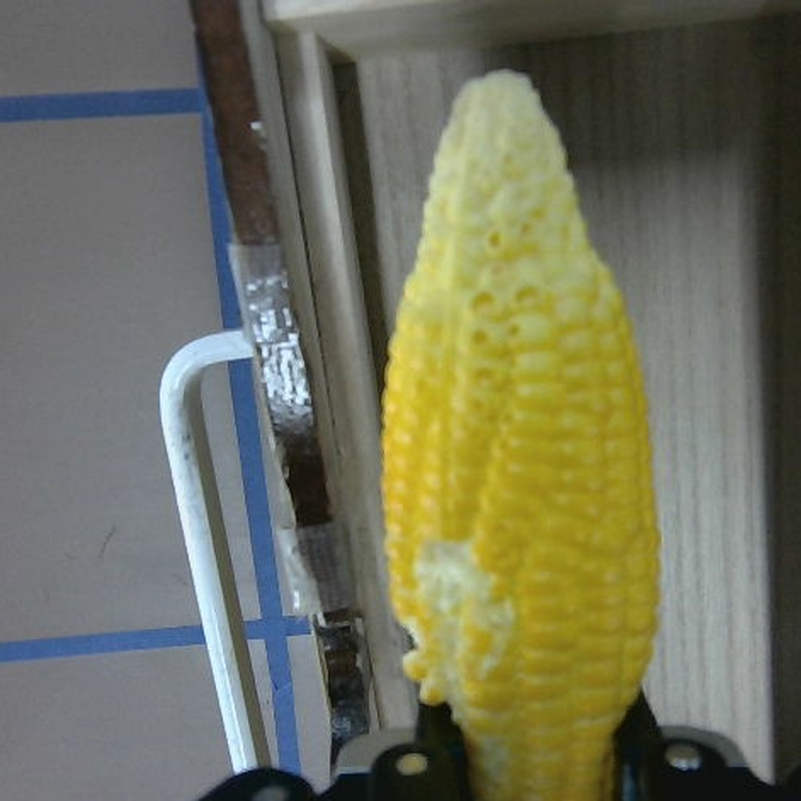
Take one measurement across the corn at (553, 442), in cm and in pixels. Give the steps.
Real size ≈ 4.0 cm
Opposite edges: (381, 452), (648, 438)
Size in the image = √((648 - 381)² + (452 - 438)²) = 267 px
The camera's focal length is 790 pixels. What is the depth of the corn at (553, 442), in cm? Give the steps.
Distance = focal length × real size / size in the image = 790 × 4.0 / 267 = 11.8 cm
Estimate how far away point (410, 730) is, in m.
0.120
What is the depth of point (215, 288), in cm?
34.5
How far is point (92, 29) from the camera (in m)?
0.322
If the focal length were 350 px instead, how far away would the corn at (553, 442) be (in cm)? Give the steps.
Distance = focal length × real size / size in the image = 350 × 4.0 / 267 = 5.2 cm
